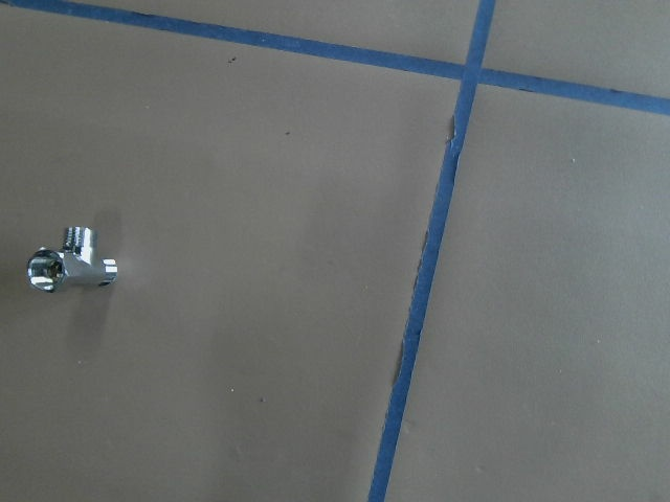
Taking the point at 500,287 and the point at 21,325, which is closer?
the point at 500,287

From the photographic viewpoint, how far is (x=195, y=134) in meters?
0.34

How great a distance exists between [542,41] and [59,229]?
354 mm

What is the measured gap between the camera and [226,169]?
0.33 meters

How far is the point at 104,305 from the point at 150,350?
46 mm

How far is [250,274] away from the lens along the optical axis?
32.7cm

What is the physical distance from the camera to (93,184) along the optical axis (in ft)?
1.12

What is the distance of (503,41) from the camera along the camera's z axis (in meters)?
0.32

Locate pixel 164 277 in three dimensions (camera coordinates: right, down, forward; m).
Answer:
(-0.118, 0.019, 0.333)

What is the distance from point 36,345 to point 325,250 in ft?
0.71

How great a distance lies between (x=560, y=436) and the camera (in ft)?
0.98

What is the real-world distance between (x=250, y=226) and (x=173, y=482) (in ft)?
0.59

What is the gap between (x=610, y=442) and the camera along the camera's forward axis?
29.7cm

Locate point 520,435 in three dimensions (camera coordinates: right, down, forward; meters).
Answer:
(0.115, 0.117, 0.302)

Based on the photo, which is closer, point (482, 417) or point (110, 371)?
point (482, 417)

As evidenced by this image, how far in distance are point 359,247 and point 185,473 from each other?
0.19 meters

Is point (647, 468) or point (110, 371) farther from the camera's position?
point (110, 371)

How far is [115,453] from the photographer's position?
1.084 feet

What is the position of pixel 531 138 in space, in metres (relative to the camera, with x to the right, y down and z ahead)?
(0.125, -0.071, 0.311)

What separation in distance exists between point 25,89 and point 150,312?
0.622 ft

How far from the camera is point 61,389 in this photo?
0.34 meters
